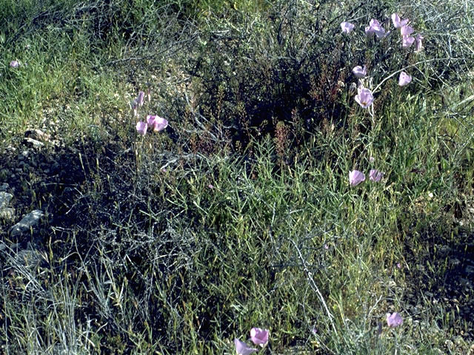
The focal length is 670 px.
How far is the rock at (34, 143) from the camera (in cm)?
372.5
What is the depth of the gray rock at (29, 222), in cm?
313.7
